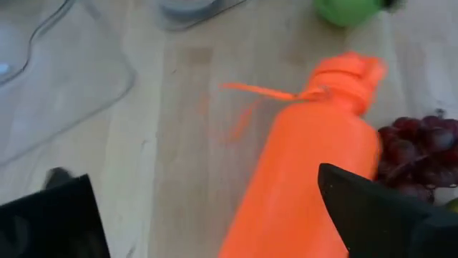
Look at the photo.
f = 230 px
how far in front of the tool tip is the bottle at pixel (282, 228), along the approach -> 0.8 cm
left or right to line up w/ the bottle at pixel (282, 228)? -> Right
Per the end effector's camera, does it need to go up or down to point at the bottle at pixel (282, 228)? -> Down
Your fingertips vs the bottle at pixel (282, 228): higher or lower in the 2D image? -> Higher
